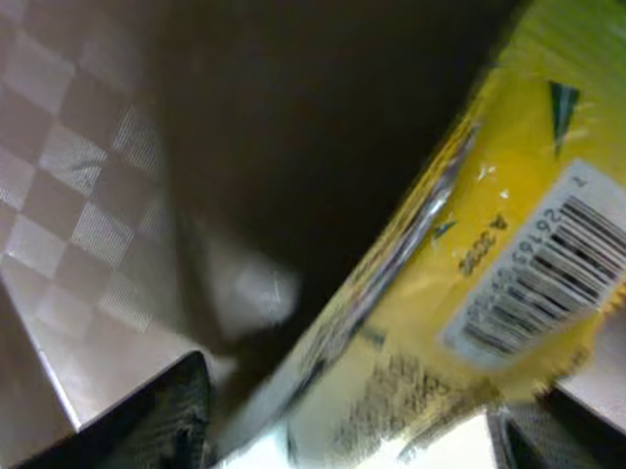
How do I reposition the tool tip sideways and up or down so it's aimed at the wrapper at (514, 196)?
right by 0.026 m, then up by 0.050 m
